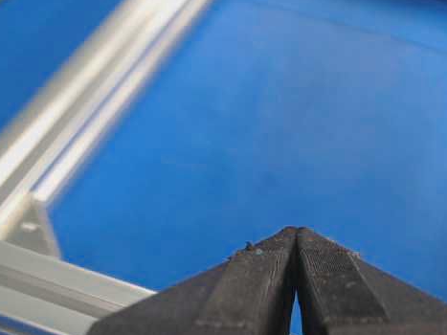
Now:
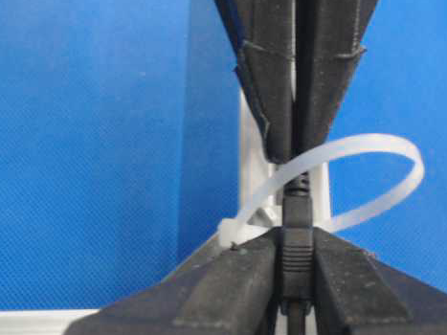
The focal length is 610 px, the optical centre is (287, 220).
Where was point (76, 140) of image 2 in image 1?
[414, 256]
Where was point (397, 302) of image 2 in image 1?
on the gripper
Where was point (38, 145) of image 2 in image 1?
[386, 252]
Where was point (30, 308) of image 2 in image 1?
out of view
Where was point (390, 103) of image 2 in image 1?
out of view
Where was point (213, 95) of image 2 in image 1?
out of view
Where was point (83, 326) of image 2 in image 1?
on the gripper
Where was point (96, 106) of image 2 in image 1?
[432, 235]
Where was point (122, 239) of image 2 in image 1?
out of view
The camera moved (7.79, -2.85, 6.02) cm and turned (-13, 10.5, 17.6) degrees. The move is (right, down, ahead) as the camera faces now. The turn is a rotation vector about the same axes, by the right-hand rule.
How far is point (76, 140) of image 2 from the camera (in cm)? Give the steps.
Match in image 1: (414, 256)
Lens distortion: small
Without the rotation = (414, 256) rotated by (13, -10.5, -17.6) degrees = (287, 96)
Disparity in x = 287 - 76 = 211 px
Pixels from centre = 287 - 287 = 0 px
Depth = (focal length × move right - pixels from centre × move ahead) / disparity = (610 × 7.79 - 0 × 6.02) / 211 = (4751.9 - 0) / 211 = 4751.9 / 211 = 22.5 cm
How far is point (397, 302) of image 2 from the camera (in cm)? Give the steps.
Match in image 1: it moves with the camera, so can't triangulate
Depth ≈ 8.7 cm
